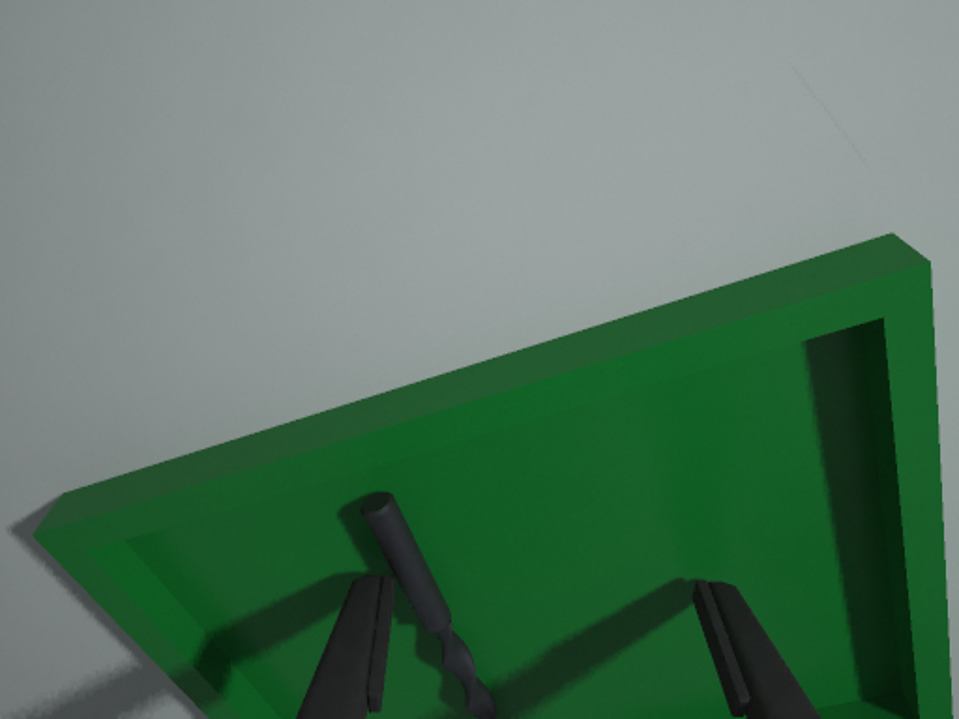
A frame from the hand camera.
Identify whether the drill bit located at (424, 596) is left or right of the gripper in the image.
Looks like left.
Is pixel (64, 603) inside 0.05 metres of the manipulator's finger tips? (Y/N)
N.
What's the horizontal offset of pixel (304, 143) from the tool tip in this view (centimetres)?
About 3.9 centimetres left.
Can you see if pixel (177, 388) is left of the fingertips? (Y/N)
Y.
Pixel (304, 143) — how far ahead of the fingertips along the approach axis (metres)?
Approx. 0.005 metres.
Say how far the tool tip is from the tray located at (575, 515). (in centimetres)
1.7 centimetres away.
